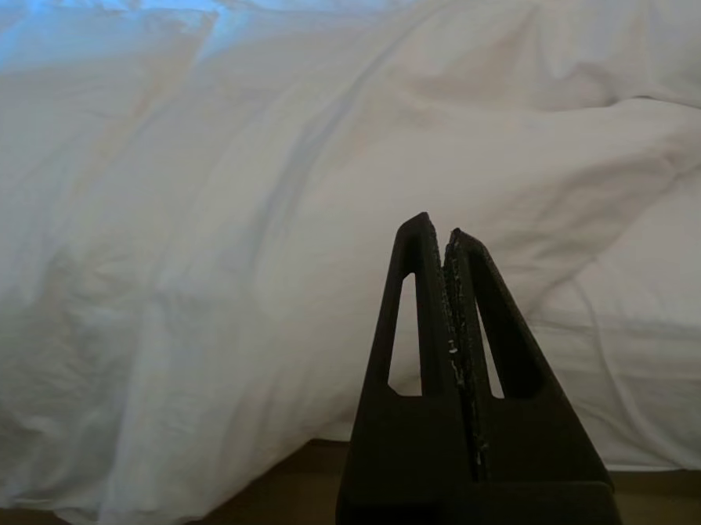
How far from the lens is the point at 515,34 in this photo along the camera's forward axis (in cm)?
49.1

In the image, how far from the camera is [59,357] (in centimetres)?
51.7

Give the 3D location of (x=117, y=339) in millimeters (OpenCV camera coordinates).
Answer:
(-212, 72, 487)

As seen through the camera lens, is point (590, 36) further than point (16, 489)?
No

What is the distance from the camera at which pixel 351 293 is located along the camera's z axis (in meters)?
0.400

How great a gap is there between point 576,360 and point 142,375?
1.277 feet

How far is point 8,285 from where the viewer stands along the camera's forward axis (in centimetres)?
49.9

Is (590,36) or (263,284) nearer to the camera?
(263,284)

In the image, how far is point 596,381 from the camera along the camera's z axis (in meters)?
0.458

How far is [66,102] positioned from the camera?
64.0 cm

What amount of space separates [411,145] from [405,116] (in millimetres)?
34

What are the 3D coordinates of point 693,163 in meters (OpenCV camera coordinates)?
(0.366, -0.106, 0.499)

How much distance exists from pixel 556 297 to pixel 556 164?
0.119 m

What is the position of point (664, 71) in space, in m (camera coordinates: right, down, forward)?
(0.307, -0.188, 0.460)

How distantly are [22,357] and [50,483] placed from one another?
6.01 inches

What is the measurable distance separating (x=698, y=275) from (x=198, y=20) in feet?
2.601

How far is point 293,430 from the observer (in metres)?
0.433

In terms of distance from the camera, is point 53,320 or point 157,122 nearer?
point 53,320

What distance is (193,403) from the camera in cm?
42.9

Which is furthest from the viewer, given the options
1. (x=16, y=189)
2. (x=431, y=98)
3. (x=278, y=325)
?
(x=16, y=189)

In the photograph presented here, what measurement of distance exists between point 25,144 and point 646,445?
0.745 metres

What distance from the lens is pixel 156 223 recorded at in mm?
494

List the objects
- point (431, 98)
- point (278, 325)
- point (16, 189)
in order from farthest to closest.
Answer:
point (16, 189), point (431, 98), point (278, 325)
